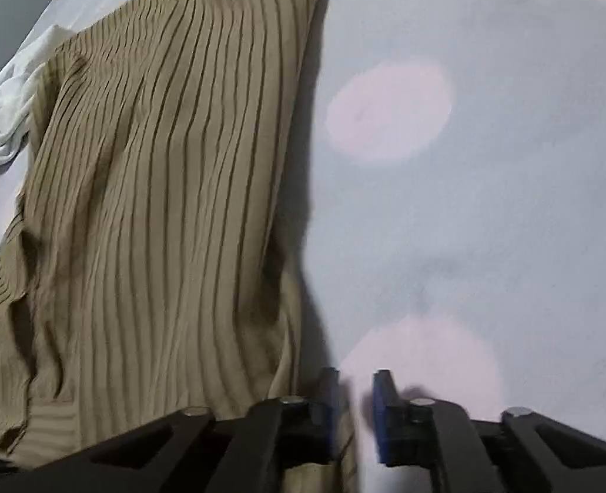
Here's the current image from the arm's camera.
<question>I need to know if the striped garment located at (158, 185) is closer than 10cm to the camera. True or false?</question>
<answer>False.</answer>
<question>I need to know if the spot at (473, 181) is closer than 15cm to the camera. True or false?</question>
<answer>False.</answer>
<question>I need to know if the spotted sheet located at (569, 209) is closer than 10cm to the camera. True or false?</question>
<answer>False.</answer>
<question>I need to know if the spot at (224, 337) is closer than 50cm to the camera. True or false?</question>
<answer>True.</answer>
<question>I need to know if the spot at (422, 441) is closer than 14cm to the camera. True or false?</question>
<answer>True.</answer>
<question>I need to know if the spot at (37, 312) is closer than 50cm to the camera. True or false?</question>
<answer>True.</answer>
